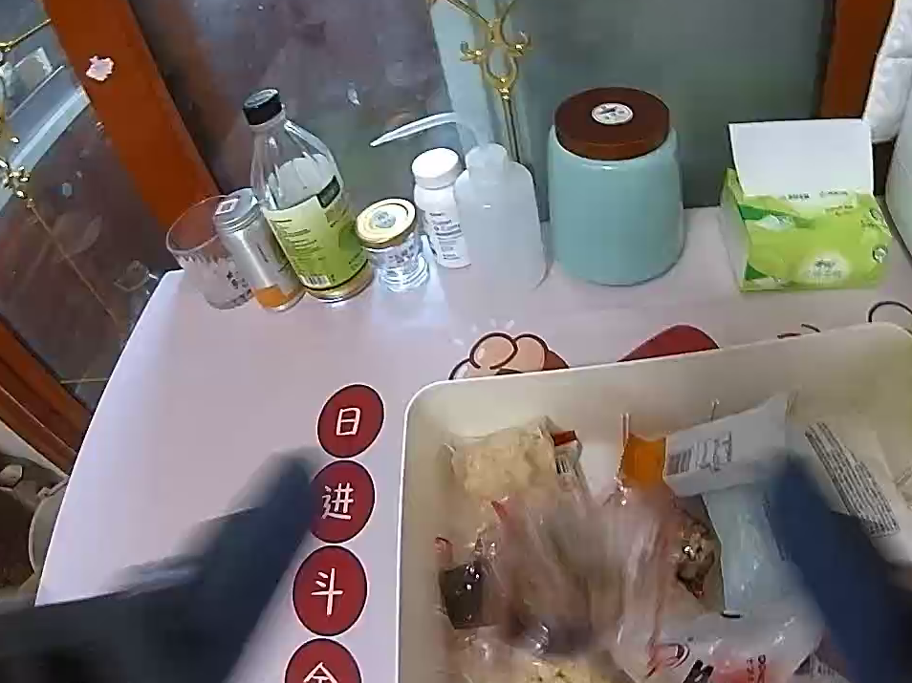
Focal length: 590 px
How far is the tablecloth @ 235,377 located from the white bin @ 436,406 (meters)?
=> 0.24 meters
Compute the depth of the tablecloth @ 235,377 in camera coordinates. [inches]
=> 19 inches
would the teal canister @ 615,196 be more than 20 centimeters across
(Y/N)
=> N
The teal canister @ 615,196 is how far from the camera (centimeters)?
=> 42 centimeters
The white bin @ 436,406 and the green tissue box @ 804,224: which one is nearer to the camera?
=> the white bin
